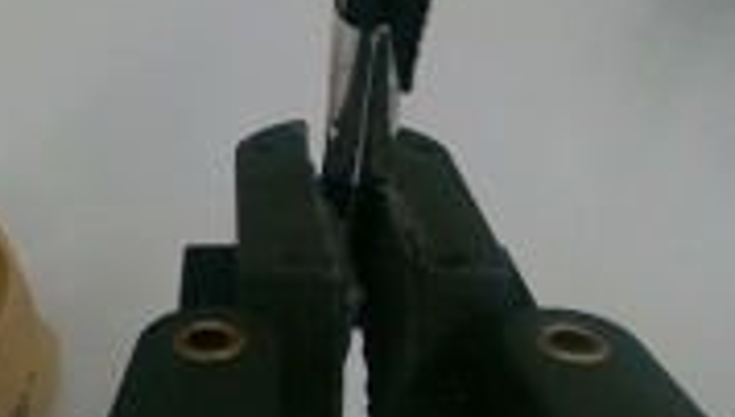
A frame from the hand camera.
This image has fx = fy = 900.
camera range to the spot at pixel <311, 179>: 9.7 cm
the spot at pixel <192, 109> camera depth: 35.2 cm
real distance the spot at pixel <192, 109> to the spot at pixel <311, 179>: 26.6 cm
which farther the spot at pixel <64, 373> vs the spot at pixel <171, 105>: the spot at pixel <171, 105>
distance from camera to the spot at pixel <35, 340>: 25.1 cm
